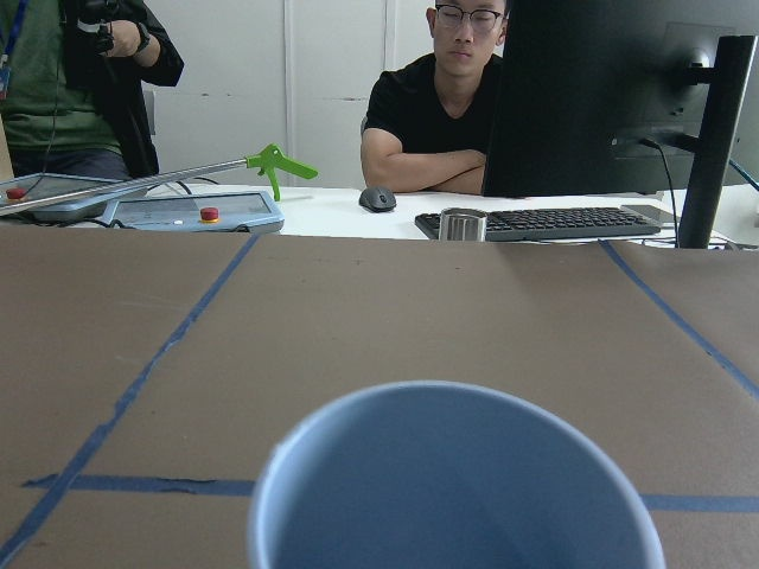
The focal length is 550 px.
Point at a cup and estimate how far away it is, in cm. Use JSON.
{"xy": [463, 224], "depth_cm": 67.1}
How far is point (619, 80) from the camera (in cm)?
68.0
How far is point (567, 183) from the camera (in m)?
0.719
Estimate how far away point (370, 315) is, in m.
0.450
